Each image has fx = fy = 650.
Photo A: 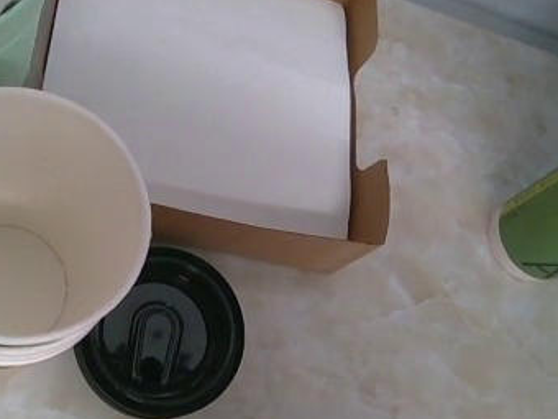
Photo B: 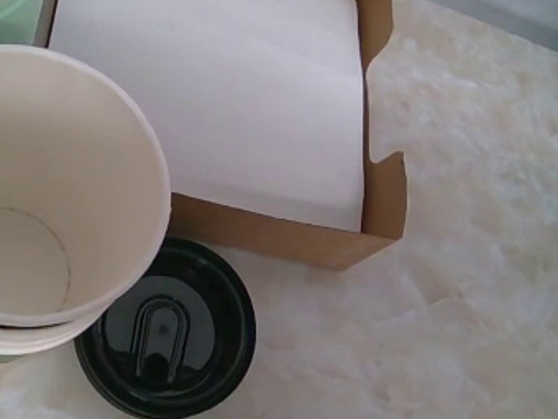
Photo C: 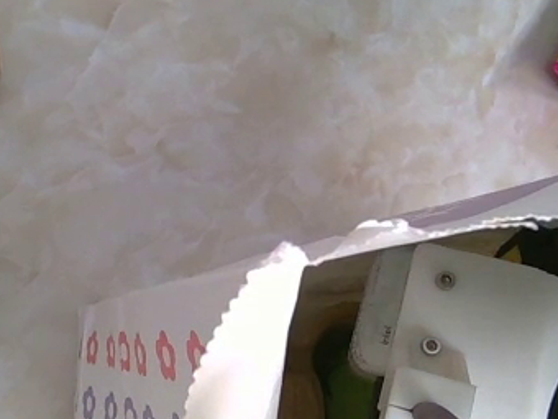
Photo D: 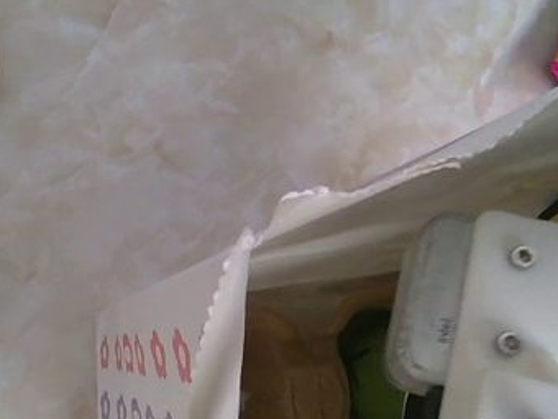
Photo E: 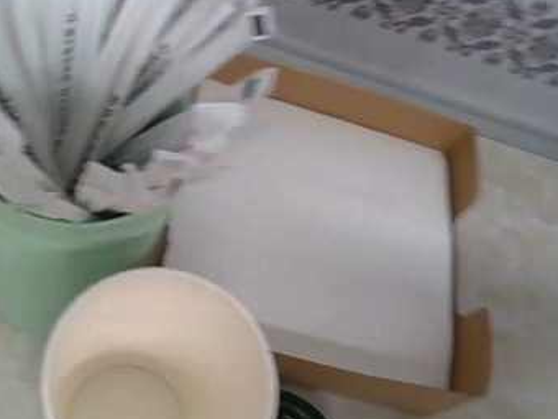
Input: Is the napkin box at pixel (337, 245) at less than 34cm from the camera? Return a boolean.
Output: False
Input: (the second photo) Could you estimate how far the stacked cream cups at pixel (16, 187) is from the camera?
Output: The stacked cream cups at pixel (16, 187) are at a depth of 25.8cm.
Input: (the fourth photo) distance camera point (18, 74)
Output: From where the picture was taken, point (18, 74) is about 34.5cm away.
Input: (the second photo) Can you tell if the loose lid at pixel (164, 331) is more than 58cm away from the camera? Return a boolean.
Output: False
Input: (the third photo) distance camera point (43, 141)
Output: The distance from the camera to point (43, 141) comes out to 34.2cm.
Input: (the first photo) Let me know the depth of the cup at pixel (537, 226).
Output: The range from the camera to the cup at pixel (537, 226) is 46.1cm.
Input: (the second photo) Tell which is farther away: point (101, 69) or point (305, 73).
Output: Between point (101, 69) and point (305, 73), the object deeper in the scene is point (305, 73).
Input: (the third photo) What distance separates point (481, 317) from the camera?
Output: The distance from the camera to point (481, 317) comes out to 19.1cm.
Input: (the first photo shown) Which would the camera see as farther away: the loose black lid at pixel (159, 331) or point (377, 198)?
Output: Checking the loose black lid at pixel (159, 331) against point (377, 198), the farther from the camera turns out to be point (377, 198).
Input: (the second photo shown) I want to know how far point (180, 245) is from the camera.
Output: The estimated depth of point (180, 245) from the camera is 32.8cm.
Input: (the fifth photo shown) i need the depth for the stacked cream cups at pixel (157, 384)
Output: The estimated depth of the stacked cream cups at pixel (157, 384) from the camera is 33.2cm.
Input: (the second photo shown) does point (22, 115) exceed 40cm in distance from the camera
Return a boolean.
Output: False
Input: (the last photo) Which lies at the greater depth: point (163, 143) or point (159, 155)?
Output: Of point (163, 143) and point (159, 155), the camera is farther from point (163, 143).
